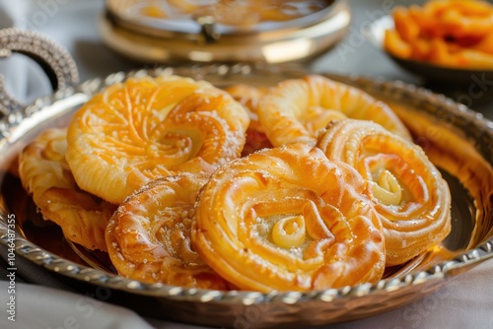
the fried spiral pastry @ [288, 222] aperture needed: 86 millimeters
